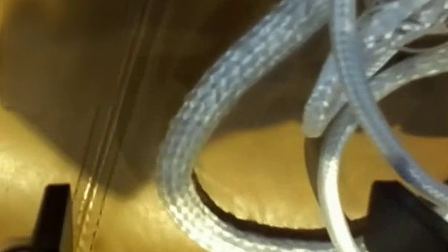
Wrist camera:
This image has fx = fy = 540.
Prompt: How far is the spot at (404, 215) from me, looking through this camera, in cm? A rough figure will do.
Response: 15 centimeters

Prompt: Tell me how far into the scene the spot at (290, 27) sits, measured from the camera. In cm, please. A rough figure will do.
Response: 16 centimeters

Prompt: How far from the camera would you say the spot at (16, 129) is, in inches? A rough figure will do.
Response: 7 inches

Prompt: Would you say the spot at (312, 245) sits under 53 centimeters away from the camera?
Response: yes

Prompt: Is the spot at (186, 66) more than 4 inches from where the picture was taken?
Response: yes

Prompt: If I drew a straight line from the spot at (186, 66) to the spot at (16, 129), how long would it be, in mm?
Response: 65 millimeters

